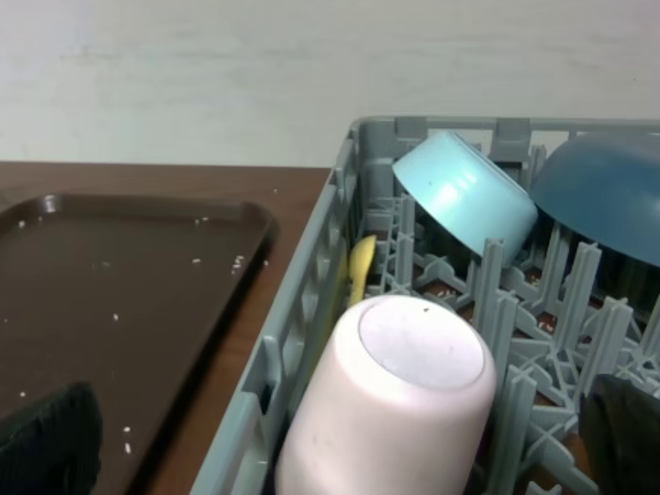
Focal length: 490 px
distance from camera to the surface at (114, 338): 36.4 centimeters
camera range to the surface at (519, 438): 21.9 centimeters
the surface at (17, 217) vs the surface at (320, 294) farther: The surface at (17, 217)
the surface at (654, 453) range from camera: 7.1 centimeters
